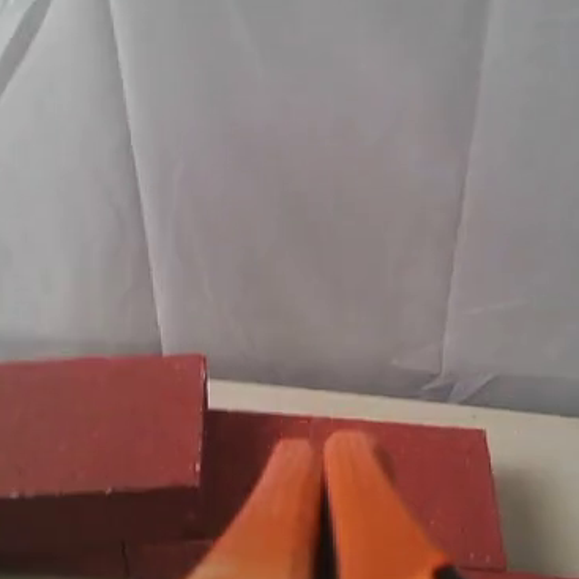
(1) How far are the tips of the gripper jaws from the stacked brick at x=16, y=431?
(1) 153.9 cm
(2) 20.9 cm
(3) 79.1 cm
(4) 40.7 cm
Solution: (4)
